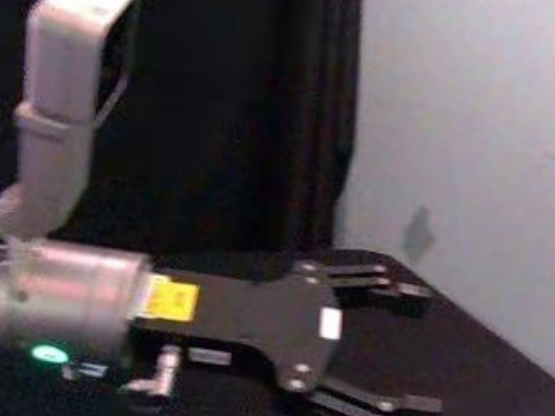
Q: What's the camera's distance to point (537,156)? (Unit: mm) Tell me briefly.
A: The estimated depth of point (537,156) from the camera is 592 mm.
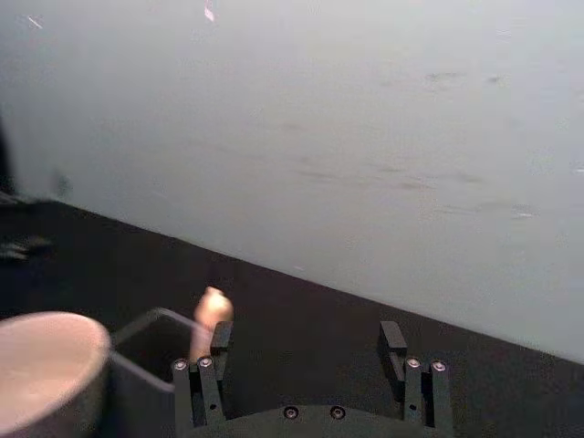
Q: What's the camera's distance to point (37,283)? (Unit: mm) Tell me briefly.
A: The estimated depth of point (37,283) from the camera is 519 mm.
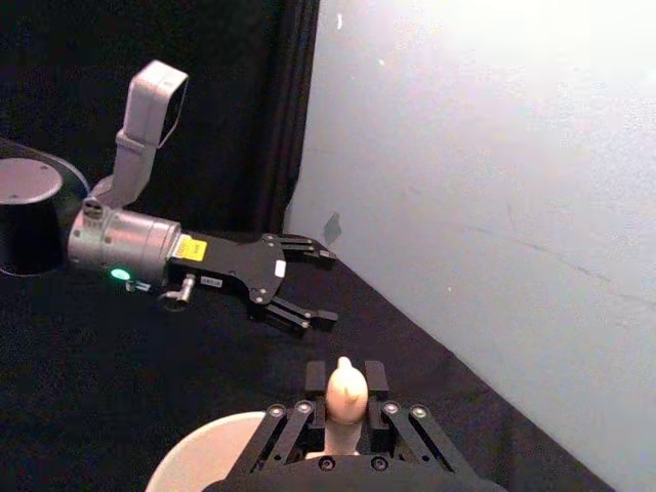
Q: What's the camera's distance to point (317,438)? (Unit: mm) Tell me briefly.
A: The estimated depth of point (317,438) from the camera is 131 mm.
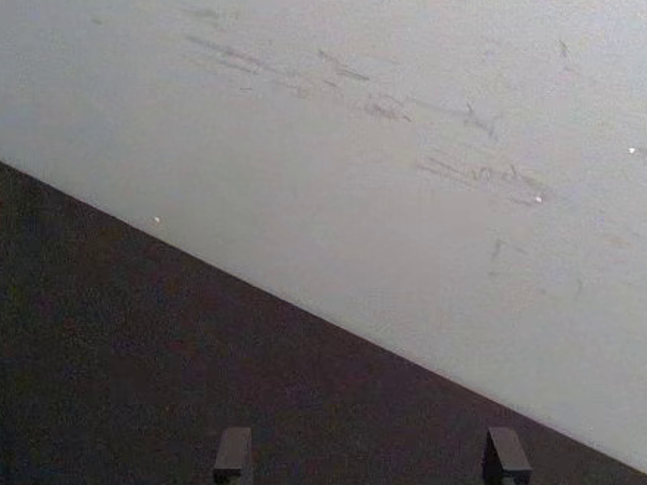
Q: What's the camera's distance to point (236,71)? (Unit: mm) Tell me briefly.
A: The estimated depth of point (236,71) from the camera is 417 mm.
